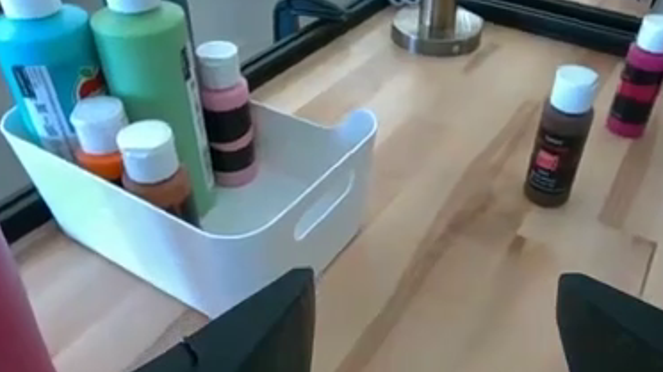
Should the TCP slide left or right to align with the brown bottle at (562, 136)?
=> Right.
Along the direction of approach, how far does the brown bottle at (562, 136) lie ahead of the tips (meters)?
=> 0.273 m.
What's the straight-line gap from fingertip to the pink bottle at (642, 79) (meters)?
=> 0.418 m.
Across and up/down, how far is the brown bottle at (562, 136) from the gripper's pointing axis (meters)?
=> Right 0.105 m, down 0.038 m.
